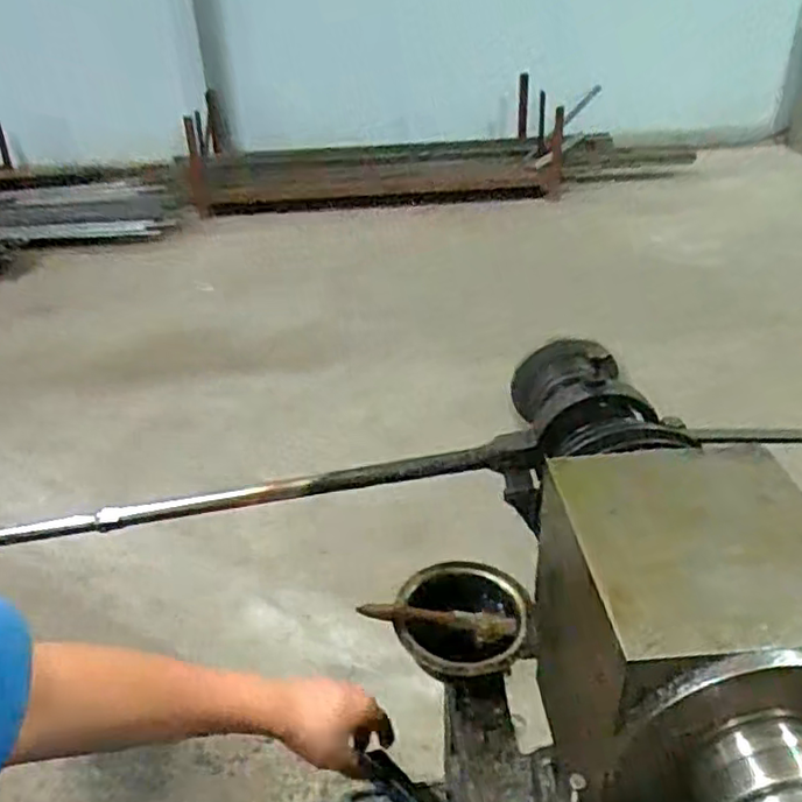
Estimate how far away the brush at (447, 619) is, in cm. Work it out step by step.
Edges: (357, 612), (518, 629)
Real size across the line of sight: about 15.5 cm
Size in the image = sqrt((518 - 357)^2 + (629 - 612)^2) = 162 px
Focal length: about 750 px
Depth = focal length * real size / size in the image = 750 * 15.5 / 162 = 71.8 cm
